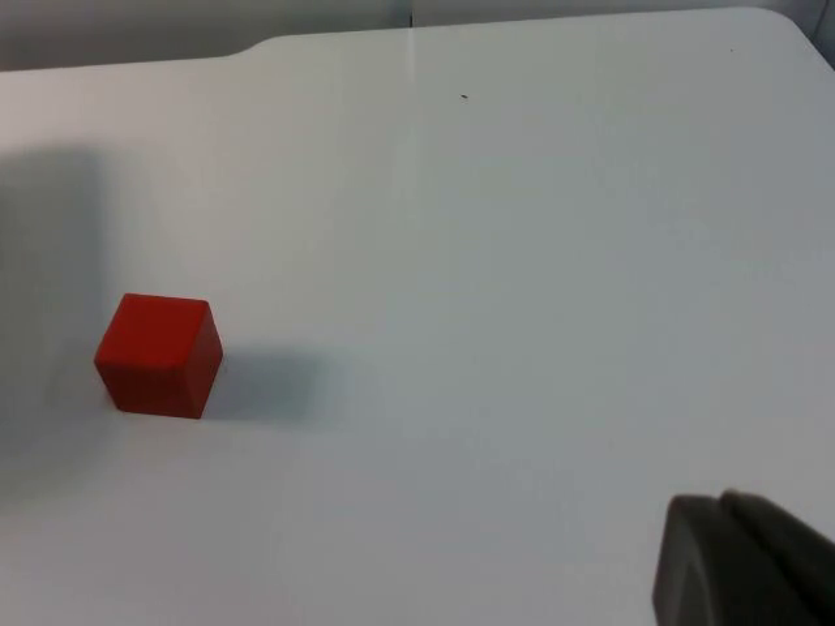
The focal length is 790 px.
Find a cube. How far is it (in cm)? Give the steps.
Location: (158, 355)
Endpoints: (98, 349), (221, 361)
Span in pixels = √((221 - 98)² + (361 - 349)²) = 124 px
True span ≈ 7.2 cm
Distance = focal length × true span / span in pixels = 790 × 7.2 / 124 = 45.9 cm
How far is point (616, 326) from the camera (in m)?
0.50
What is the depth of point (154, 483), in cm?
43.0
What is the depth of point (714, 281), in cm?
52.2
